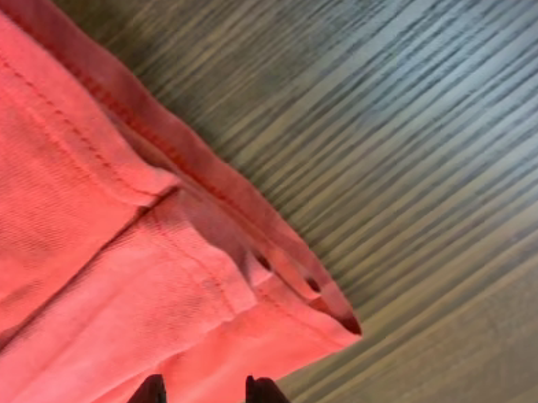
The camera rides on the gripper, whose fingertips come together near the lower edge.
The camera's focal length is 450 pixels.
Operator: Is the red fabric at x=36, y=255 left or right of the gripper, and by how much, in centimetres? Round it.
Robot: 6 cm left
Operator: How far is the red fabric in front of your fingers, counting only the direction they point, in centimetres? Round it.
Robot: 6 cm
